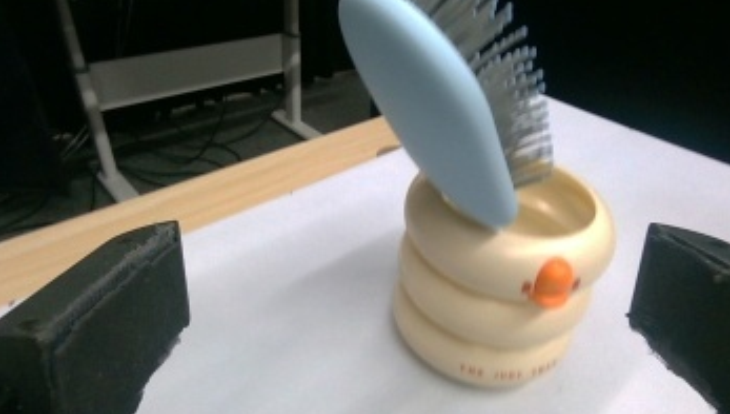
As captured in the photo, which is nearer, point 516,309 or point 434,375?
point 516,309

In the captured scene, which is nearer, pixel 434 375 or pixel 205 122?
pixel 434 375

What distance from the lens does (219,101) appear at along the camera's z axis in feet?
6.71

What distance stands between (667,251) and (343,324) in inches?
8.49

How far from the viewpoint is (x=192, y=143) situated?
5.699 ft

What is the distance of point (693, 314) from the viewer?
7.5 cm

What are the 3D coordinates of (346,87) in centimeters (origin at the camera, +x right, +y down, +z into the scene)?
(-9.5, -59.9, 228.5)

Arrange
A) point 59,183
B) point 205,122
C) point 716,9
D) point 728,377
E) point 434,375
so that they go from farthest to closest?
point 205,122
point 59,183
point 716,9
point 434,375
point 728,377

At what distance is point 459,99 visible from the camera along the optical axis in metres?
0.13

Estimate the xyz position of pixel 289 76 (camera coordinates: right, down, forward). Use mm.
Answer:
(-290, -500, 1753)

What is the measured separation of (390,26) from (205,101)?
2038 mm

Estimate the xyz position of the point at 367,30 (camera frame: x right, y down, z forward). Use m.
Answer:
(0.001, -0.053, 0.136)

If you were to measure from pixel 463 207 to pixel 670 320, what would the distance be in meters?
0.11

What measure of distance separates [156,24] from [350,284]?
1499 mm

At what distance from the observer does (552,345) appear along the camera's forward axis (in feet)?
0.76

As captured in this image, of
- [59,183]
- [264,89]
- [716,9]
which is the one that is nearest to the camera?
[716,9]

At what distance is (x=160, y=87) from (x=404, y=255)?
150.3 cm

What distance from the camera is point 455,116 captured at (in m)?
0.14

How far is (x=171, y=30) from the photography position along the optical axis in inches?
59.79

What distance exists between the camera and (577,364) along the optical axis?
262 millimetres

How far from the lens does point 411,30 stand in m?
0.12

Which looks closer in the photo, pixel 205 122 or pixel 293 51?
pixel 293 51

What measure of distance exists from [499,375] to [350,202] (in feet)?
0.63
